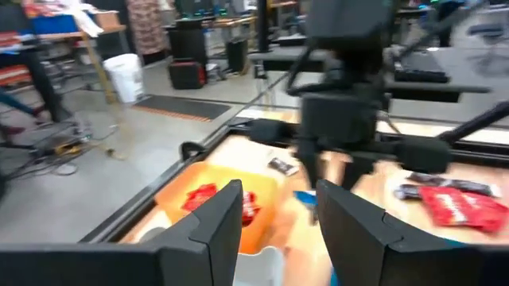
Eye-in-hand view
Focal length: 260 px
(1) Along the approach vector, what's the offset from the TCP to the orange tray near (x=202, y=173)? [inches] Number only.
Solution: 14.7
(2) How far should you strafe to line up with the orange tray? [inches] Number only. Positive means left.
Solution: 4.8
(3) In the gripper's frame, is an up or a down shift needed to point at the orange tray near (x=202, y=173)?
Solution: down
